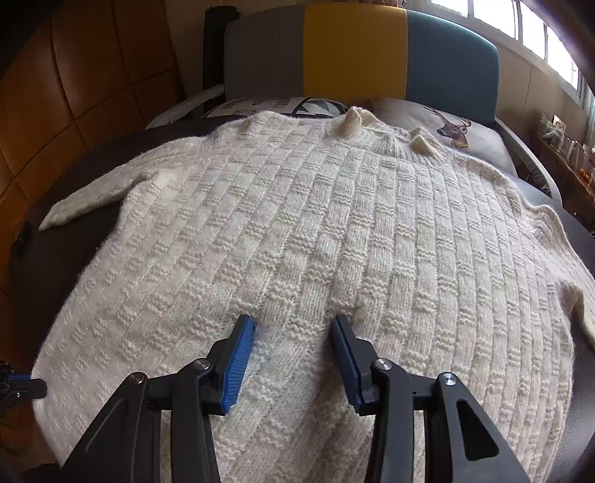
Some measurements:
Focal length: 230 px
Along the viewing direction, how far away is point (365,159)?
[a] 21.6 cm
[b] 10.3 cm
[a] 21.6 cm
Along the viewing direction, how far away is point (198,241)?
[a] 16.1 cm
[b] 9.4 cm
[a] 16.1 cm
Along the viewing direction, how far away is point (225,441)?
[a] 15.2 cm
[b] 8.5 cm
[b] 8.5 cm
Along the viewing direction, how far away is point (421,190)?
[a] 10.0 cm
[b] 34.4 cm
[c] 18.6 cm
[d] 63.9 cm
[c] 18.6 cm
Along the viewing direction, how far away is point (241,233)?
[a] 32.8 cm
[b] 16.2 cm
[b] 16.2 cm
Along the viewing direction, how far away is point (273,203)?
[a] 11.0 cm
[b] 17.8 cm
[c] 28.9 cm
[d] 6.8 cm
[b] 17.8 cm
